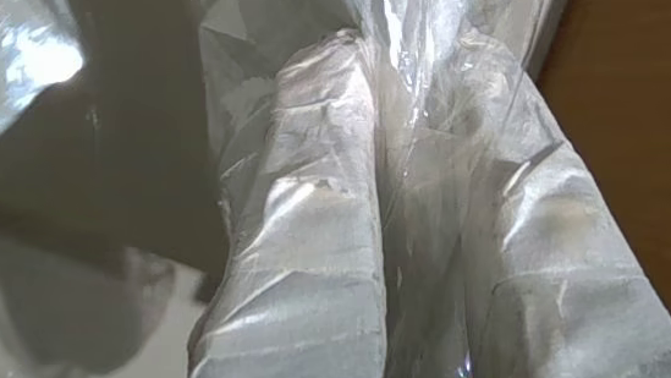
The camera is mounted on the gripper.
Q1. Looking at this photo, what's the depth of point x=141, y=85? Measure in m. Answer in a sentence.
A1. Relative to the camera, point x=141, y=85 sits at a depth of 0.430 metres.

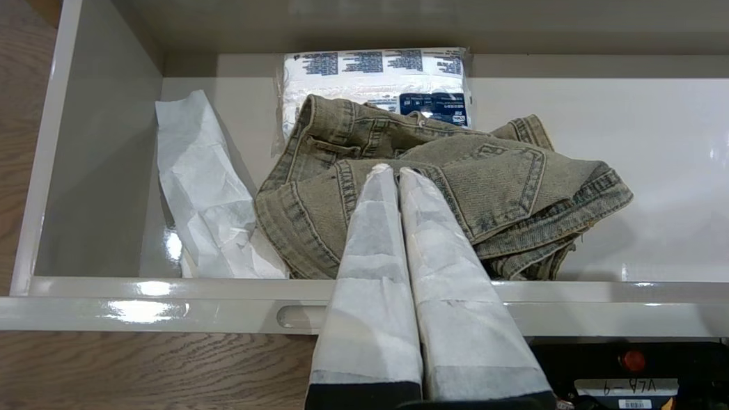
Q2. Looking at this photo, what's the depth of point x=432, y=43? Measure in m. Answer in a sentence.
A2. Relative to the camera, point x=432, y=43 sits at a depth of 0.491 metres.

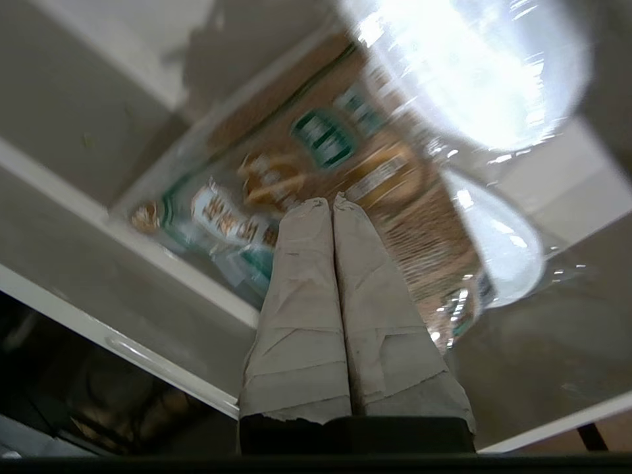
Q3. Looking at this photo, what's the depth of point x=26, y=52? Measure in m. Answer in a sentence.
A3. Relative to the camera, point x=26, y=52 sits at a depth of 0.270 metres.

